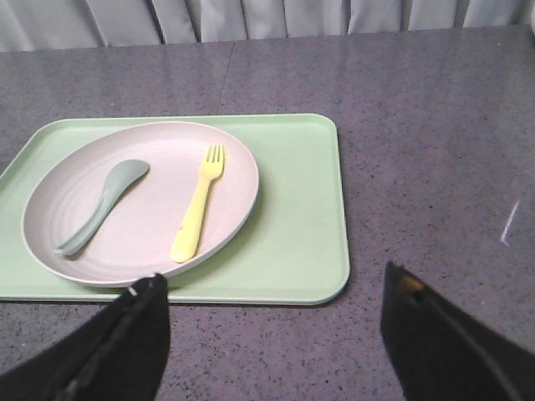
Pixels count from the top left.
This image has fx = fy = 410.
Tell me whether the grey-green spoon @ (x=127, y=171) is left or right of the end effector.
left
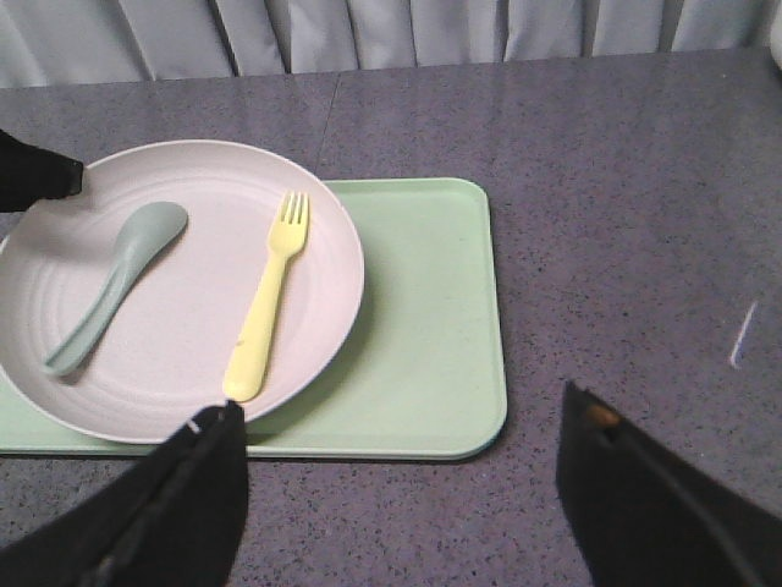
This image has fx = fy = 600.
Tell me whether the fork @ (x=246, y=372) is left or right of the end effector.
left
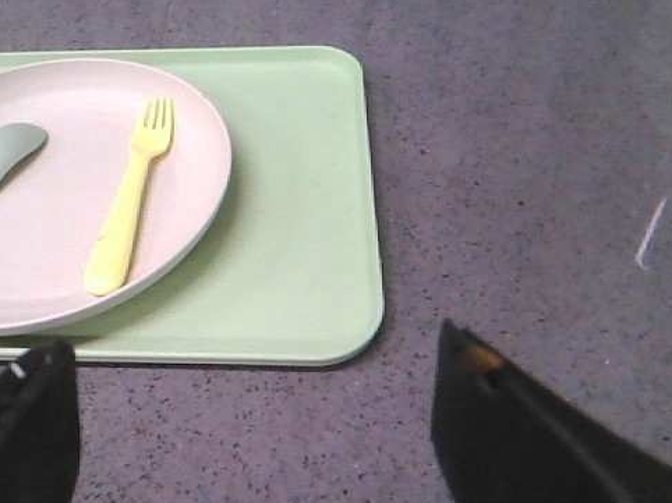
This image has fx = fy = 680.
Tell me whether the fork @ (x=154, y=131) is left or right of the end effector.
left
